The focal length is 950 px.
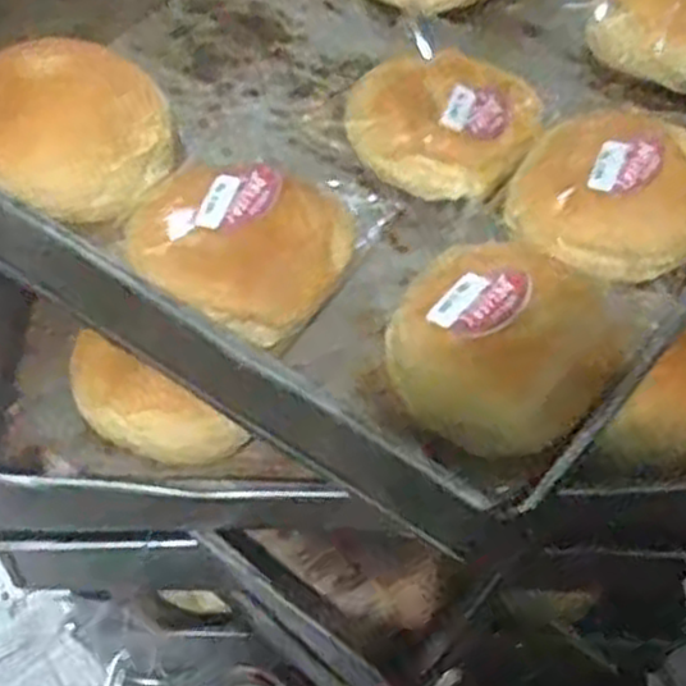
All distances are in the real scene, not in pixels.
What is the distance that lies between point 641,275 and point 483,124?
106mm

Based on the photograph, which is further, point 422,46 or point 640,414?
point 422,46

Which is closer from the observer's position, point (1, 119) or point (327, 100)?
point (1, 119)

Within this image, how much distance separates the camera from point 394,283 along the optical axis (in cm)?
46.7

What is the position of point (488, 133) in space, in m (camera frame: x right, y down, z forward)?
(0.070, -0.100, 0.469)

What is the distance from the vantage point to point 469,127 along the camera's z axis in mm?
466

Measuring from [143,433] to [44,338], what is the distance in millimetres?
99

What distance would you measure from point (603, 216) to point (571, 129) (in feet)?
0.214

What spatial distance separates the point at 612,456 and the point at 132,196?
264mm

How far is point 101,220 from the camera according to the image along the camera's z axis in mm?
473

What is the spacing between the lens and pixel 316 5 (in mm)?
591

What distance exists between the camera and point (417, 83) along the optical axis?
467 mm

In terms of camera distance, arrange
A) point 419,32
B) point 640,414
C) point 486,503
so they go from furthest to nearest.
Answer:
point 419,32 → point 640,414 → point 486,503

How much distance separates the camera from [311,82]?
0.552 meters

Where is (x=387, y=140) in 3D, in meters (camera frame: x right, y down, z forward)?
(0.021, -0.096, 0.466)

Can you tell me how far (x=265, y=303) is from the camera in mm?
411

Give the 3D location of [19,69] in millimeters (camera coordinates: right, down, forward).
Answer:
(-156, -131, 471)

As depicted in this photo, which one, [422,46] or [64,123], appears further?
[422,46]

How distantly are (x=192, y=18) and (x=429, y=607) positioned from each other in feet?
1.194

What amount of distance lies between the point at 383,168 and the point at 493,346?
5.17 inches

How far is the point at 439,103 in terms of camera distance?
46.9cm

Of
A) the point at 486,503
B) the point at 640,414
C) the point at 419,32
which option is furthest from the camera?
the point at 419,32

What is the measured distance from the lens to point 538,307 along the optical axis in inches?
15.32
